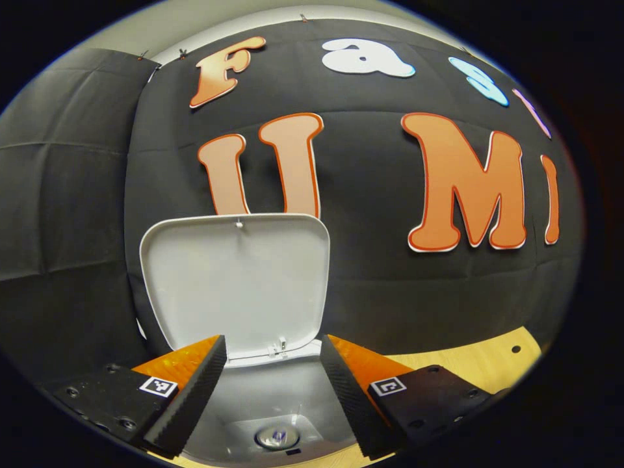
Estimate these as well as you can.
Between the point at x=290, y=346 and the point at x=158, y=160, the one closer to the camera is the point at x=290, y=346.
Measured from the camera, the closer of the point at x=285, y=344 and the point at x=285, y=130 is the point at x=285, y=344.
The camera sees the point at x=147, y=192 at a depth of 0.469 m.
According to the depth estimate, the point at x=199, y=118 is 0.455 m from the camera.
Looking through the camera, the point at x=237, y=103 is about 0.428 m away.
